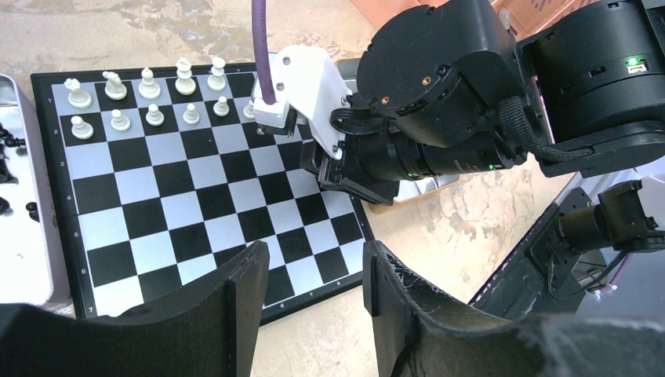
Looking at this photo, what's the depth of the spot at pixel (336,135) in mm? 251
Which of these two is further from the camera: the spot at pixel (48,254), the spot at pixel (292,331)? spot at pixel (292,331)
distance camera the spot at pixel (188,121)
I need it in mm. 343
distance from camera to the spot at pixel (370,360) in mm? 355
